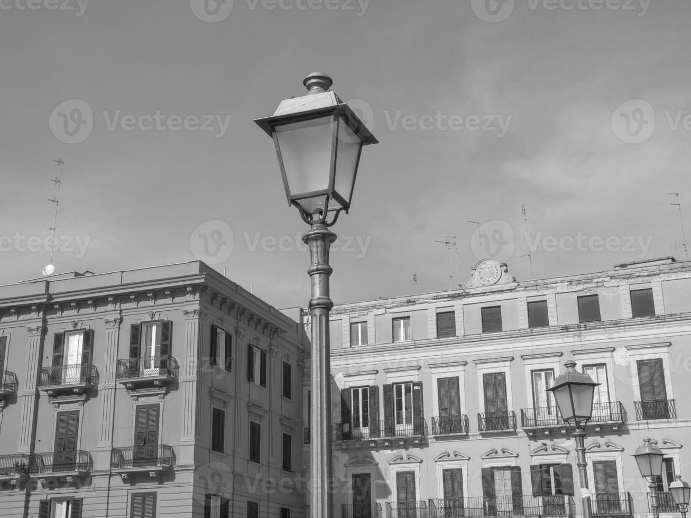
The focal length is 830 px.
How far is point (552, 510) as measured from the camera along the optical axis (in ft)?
114

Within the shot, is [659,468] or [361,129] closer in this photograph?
[361,129]

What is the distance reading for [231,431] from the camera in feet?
110

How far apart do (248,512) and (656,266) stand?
20.5 metres

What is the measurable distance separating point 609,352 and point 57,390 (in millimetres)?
23200

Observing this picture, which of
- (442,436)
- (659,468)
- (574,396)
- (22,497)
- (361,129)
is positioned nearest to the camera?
(361,129)

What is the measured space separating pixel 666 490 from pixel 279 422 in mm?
16891

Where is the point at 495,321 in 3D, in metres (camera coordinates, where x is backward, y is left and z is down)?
(-38.50, -6.96, 2.91)

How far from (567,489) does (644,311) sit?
8414 millimetres

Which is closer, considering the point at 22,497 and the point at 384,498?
the point at 22,497

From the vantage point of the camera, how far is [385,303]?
133ft

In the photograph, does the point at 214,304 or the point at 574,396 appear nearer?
the point at 574,396

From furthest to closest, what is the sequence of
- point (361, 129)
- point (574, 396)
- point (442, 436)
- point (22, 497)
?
point (442, 436) > point (22, 497) > point (574, 396) > point (361, 129)

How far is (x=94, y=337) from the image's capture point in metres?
33.4

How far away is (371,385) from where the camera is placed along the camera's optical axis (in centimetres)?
3962

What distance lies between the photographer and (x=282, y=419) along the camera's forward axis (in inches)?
1522

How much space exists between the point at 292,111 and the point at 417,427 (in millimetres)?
33209

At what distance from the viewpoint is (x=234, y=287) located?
3525 cm

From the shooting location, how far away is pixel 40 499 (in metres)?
31.6

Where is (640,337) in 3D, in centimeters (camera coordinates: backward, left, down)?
(-3569, -1272, 338)

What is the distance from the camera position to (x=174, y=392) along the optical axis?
103 feet

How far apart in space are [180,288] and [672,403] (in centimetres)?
2079

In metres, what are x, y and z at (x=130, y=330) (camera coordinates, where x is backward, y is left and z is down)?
(-32.97, 8.57, 2.85)
